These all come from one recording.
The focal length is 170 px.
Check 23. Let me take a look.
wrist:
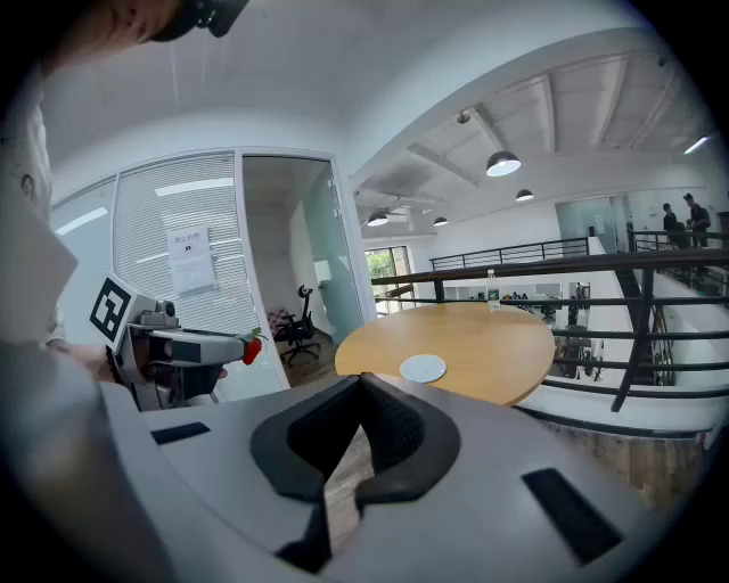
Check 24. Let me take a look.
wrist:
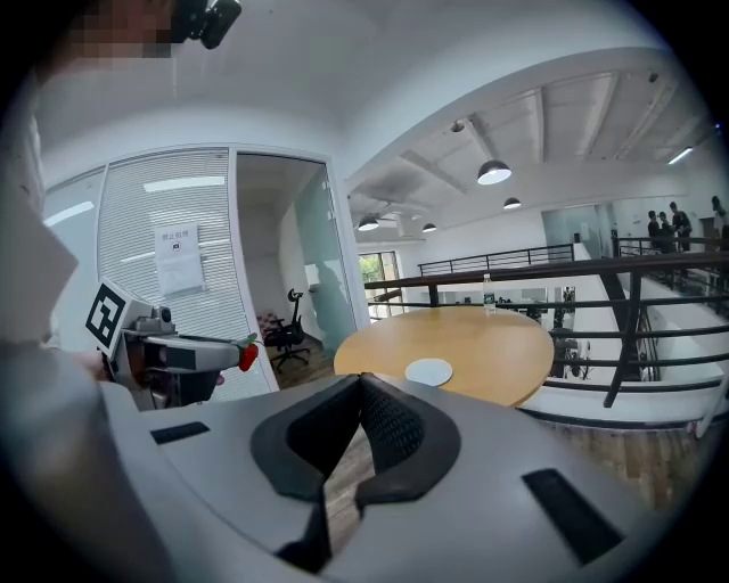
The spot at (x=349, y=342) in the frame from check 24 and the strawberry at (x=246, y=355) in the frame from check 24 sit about 0.8 m from each other.
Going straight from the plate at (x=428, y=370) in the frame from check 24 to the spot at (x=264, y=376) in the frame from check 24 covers 1.2 m.
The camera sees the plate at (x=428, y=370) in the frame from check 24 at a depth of 0.5 m.
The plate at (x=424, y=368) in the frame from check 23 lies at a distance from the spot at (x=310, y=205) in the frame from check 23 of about 2.3 m.
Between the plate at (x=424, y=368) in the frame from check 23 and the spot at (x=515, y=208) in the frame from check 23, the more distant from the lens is the spot at (x=515, y=208) in the frame from check 23.
